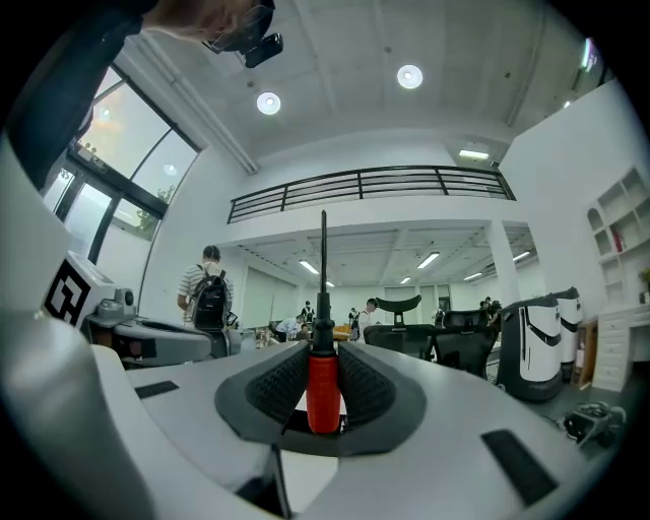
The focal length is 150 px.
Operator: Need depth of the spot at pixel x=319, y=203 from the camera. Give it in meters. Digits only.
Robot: 2.764
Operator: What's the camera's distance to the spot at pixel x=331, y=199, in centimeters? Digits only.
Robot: 274.1
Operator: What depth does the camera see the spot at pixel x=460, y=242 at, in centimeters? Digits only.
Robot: 292.9
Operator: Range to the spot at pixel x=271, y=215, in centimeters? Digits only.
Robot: 273.3
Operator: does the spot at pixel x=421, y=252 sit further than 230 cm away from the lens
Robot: Yes
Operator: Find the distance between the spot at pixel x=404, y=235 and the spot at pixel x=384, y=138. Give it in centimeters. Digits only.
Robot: 247.7
